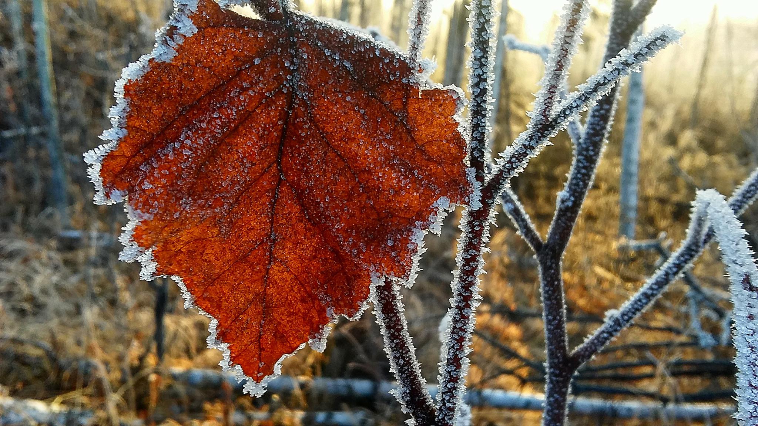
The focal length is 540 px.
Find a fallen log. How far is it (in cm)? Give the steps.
Position in the image: (474, 396)
Edge pixels: (170, 373), (728, 415)
Apparent size = √((728 − 170)² + (415 − 373)²) = 560 px
Physical size ≈ 250.0 cm
Depth = focal length × physical size / apparent size = 540 × 250.0 / 560 = 241.1 cm
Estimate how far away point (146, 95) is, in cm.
60.0
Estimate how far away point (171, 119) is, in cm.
60.6
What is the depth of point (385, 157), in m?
0.619
